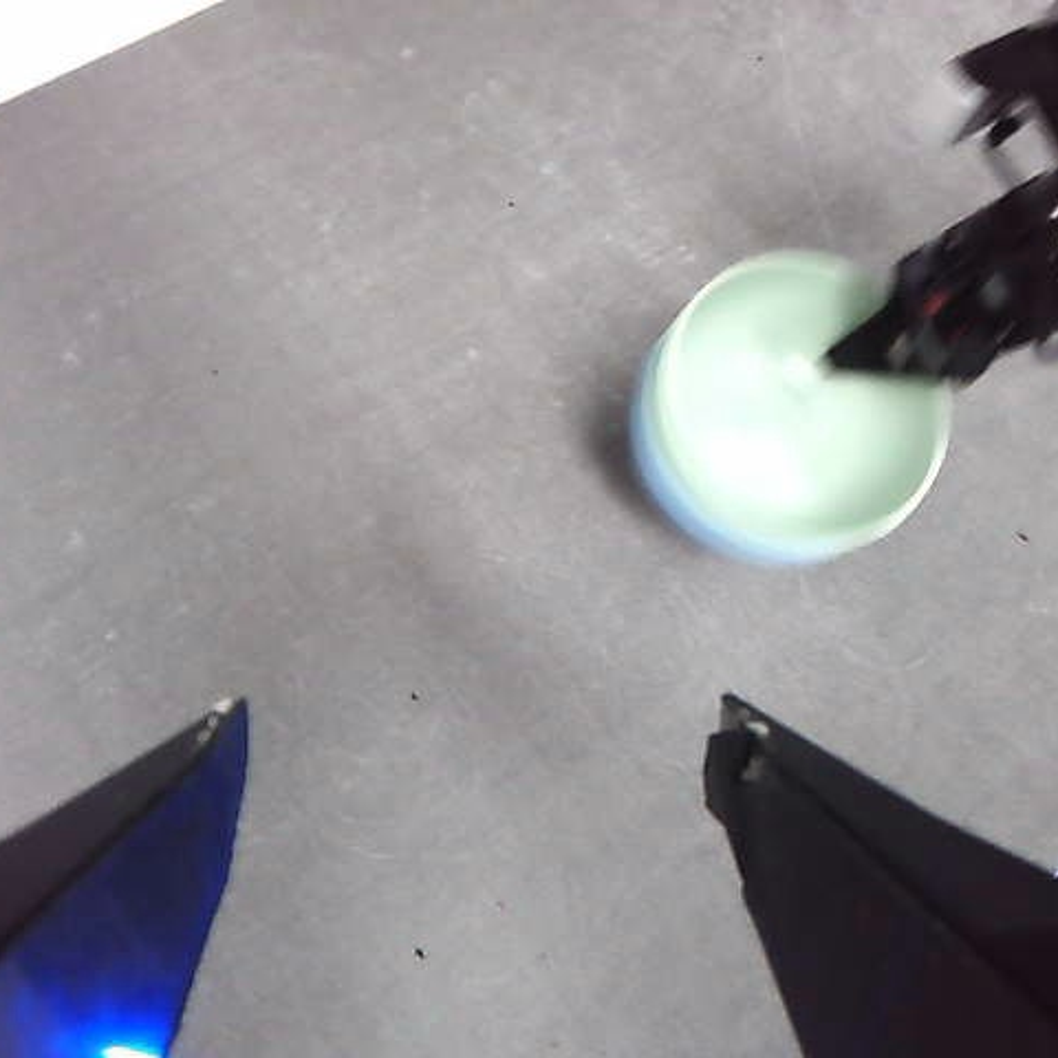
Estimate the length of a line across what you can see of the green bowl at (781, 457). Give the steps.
Real span: about 14.6 cm
Edge pixels: (701, 290), (867, 542)
Span in pixels = sqrt((867 - 701)^2 + (542 - 290)^2) = 302 px
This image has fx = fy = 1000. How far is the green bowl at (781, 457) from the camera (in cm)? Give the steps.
Distance from the camera = focal length * real span / span in pixels = 1000 * 14.6 / 302 = 48.3 cm
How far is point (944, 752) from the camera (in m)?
0.51
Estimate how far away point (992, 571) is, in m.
0.55
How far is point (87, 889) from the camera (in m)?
0.09
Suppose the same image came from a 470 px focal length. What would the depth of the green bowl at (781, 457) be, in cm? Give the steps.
Distance from the camera = focal length * real span / span in pixels = 470 * 14.6 / 302 = 22.7 cm
